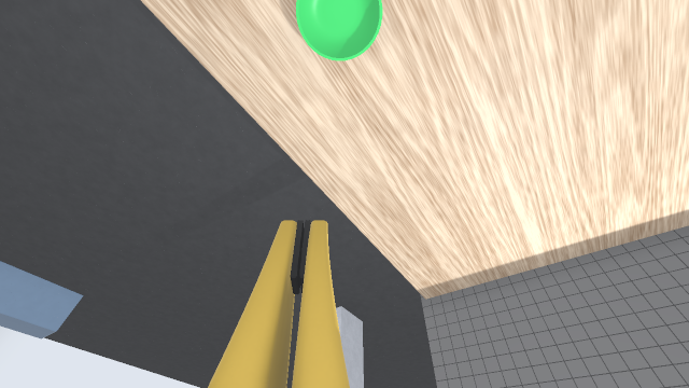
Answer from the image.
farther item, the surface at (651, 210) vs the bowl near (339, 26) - The surface at (651, 210).
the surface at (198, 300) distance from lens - 97.5 in.
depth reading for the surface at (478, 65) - 13.8 in.
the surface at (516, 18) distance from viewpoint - 12.5 in.
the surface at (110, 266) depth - 85.5 in.
